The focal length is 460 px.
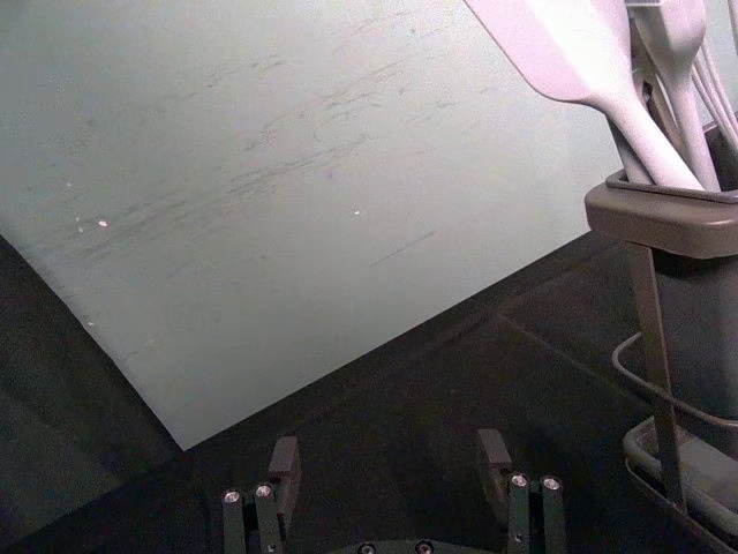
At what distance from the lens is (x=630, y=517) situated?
0.777 feet

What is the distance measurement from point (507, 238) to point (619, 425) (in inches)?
22.13

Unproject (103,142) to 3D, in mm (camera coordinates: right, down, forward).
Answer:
(-338, -161, 569)

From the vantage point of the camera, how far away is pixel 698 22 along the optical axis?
15.1 centimetres

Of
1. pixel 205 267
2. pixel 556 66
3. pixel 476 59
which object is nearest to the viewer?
pixel 556 66

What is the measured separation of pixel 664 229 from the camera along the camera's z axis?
0.156 m

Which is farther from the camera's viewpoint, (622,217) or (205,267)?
(205,267)

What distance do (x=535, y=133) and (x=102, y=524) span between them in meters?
0.780

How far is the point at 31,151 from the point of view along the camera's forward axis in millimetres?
547

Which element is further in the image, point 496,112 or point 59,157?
point 496,112

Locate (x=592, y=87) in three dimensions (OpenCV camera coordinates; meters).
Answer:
(0.080, -0.066, 0.163)

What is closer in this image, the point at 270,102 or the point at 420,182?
the point at 270,102

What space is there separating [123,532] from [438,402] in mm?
271

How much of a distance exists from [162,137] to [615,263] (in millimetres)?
552

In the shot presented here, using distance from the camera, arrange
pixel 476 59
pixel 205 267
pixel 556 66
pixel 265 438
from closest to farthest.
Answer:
1. pixel 556 66
2. pixel 265 438
3. pixel 205 267
4. pixel 476 59

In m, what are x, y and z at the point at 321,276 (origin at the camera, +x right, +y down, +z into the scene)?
(-0.078, 0.010, 0.716)

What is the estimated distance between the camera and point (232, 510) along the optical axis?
0.139 m

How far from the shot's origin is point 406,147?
0.702m

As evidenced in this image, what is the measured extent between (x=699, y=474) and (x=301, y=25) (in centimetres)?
62.9

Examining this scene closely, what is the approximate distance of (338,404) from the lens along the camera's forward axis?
0.392 m

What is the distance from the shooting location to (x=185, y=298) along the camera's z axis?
25.85 inches

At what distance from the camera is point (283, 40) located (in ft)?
1.978

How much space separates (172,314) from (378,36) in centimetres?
49.7
